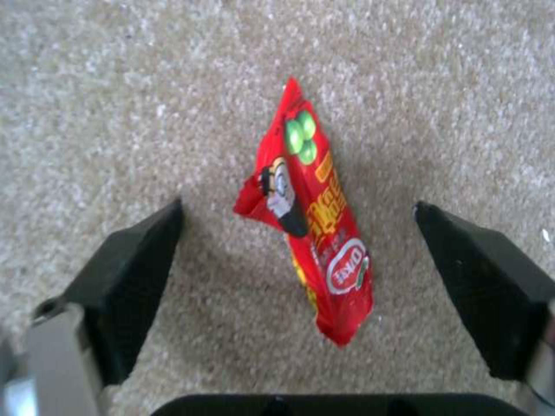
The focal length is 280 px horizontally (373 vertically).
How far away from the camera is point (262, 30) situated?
0.115 metres

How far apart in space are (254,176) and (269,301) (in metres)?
0.040

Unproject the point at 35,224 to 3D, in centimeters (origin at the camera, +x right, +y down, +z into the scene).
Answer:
(-9.5, 0.5, 11.0)

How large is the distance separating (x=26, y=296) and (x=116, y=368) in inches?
2.59

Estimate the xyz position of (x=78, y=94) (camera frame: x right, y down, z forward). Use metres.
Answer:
(-0.079, -0.034, 0.111)

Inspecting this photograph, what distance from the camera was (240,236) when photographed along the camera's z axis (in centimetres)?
11.5

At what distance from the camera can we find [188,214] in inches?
4.49

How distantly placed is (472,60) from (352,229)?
0.252 feet

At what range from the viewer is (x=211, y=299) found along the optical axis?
0.115 m

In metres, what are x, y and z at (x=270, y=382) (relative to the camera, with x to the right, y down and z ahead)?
(-0.003, 0.054, 0.116)

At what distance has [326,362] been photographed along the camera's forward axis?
117mm

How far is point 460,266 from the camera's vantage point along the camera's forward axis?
9.3 cm

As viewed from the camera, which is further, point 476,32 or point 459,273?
point 476,32

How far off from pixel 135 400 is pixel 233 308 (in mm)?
48

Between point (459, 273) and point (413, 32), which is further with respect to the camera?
point (413, 32)

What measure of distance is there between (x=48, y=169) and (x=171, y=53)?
59 mm

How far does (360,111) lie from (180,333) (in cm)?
10.1

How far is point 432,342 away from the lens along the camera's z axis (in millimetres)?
119

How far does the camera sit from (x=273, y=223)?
0.107 meters

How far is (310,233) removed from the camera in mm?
105
